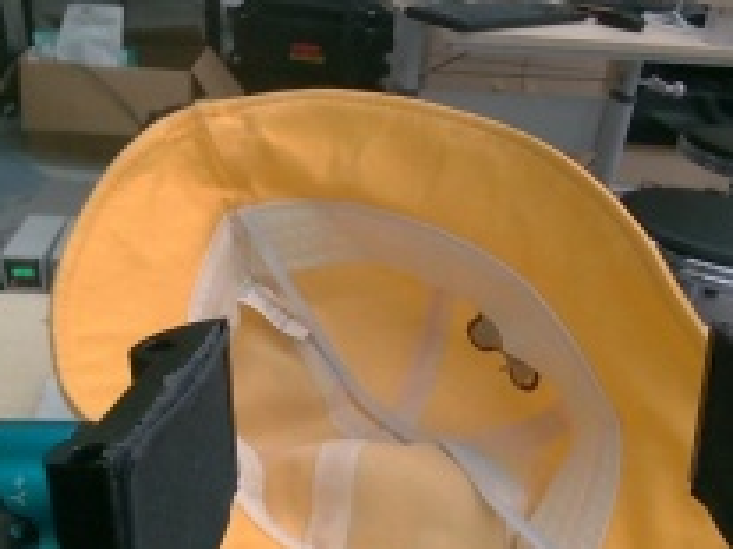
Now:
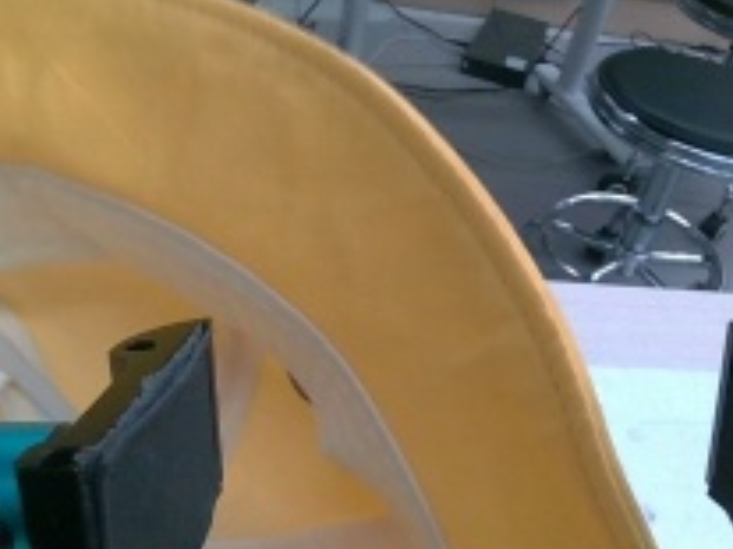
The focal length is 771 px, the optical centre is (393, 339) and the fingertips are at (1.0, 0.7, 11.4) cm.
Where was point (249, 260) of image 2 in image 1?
[470, 239]
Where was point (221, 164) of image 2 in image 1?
[456, 190]
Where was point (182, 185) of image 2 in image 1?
[433, 202]
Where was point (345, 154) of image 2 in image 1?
[525, 180]
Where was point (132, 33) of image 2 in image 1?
[407, 130]
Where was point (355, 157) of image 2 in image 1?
[531, 182]
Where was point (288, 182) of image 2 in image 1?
[494, 196]
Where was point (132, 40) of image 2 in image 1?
[407, 133]
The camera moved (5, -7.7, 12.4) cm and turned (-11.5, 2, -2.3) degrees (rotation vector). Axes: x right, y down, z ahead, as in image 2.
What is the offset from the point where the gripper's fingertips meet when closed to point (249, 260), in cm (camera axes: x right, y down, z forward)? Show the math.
In image 1: (470, 239)
Lens distortion: small
Without the rotation = (470, 239) rotated by (11.5, -2, 2.3) degrees = (453, 79)
Disparity in x = 453 - 249 = 204 px
Pixels from centre = 453 - 393 = 60 px
Depth = (focal length × move right - pixels from centre × move ahead) / disparity = (771 × 5 - 60 × 12.4) / 204 = (3855 - 744) / 204 = 3111 / 204 = 15.2 cm
Right of the camera = (x - centre x) × depth / focal length = (249 - 393) × 15.2 / 771 = -2.8 cm
Down from the camera = (y - centre y) × depth / focal length = (260 - 339) × 15.2 / 771 = -1.6 cm
From the fingertips = (right, down, depth) - fingertips = (-2.8, -1.6, 15.2) - (1.0, 0.7, 11.4) = (-3.8, -2.3, 3.8) cm
Between the fingers? no
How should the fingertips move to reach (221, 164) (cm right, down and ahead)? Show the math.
In image 1: (456, 190)
Lens distortion: small
Without the rotation = (456, 190) rotated by (11.5, -2, 2.3) degrees = (441, 24)
Disparity in x = 441 - 221 = 220 px
Pixels from centre = 441 - 393 = 48 px
Depth = (focal length × move right - pixels from centre × move ahead) / disparity = (771 × 5 - 48 × 12.4) / 220 = (3855 - 595.2) / 220 = 3259.8 / 220 = 14.8 cm
Right of the camera = (x - centre x) × depth / focal length = (221 - 393) × 14.8 / 771 = -3.3 cm
Down from the camera = (y - centre y) × depth / focal length = (164 - 339) × 14.8 / 771 = -3.4 cm
From the fingertips = (right, down, depth) - fingertips = (-3.3, -3.4, 14.8) - (1.0, 0.7, 11.4) = (-4.3, -4.1, 3.4) cm
Between the fingers? no
